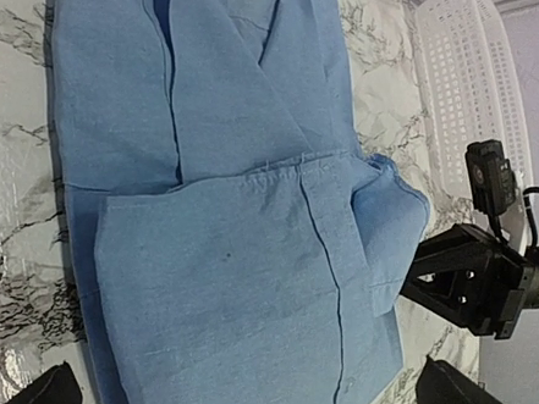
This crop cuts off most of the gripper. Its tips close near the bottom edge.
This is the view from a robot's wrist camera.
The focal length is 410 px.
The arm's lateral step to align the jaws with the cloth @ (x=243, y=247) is 0.2cm left.
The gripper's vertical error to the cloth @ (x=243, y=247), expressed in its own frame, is 3.3cm down.
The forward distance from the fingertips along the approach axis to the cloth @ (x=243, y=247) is 11.5cm.
